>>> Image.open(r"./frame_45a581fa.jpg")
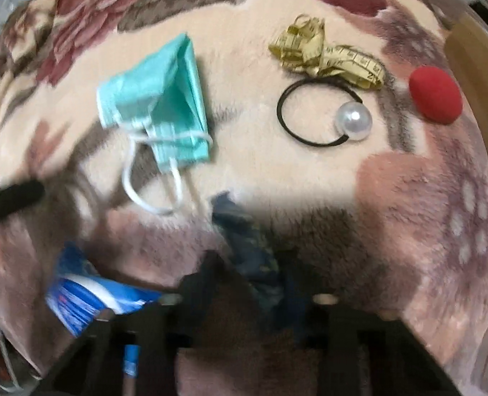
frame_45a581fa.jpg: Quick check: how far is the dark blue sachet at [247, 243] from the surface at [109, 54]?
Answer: Just about 0.321 m.
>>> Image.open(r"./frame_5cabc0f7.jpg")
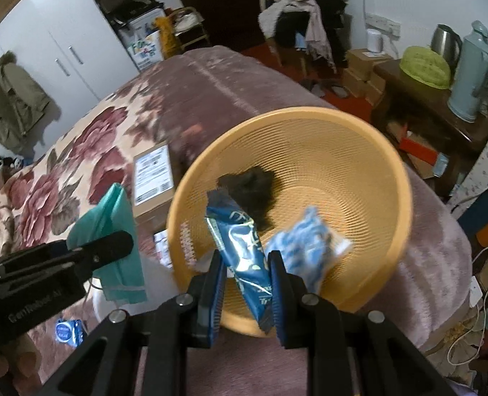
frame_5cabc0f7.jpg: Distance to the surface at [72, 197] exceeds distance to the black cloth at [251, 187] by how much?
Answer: It's 0.274 m deeper.
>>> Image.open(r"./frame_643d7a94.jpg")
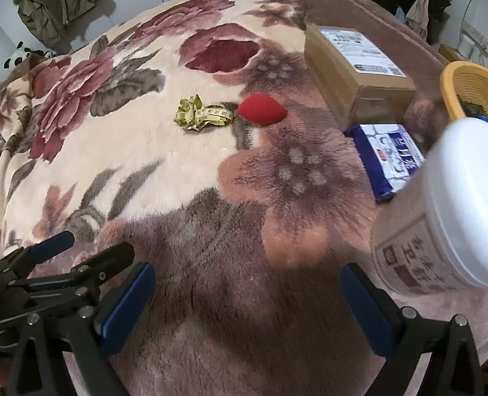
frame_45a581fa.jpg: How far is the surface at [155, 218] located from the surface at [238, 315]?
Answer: That's roughly 0.078 m.
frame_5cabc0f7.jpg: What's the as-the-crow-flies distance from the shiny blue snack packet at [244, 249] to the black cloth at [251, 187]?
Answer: It's about 0.206 m.
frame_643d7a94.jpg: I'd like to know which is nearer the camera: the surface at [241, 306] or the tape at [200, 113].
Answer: The surface at [241, 306] is nearer the lens.
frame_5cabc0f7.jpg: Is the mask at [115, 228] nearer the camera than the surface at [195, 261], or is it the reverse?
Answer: The mask at [115, 228] is nearer the lens.
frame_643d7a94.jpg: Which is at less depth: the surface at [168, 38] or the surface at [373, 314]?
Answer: The surface at [373, 314] is closer to the camera.
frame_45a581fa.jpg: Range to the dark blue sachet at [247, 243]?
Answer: About 0.105 m from the camera.
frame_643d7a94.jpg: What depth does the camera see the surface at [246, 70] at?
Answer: About 0.313 m.
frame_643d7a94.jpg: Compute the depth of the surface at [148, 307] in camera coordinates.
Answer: The surface at [148, 307] sits about 0.207 m away.
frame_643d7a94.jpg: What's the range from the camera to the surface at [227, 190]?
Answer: About 0.237 m from the camera.
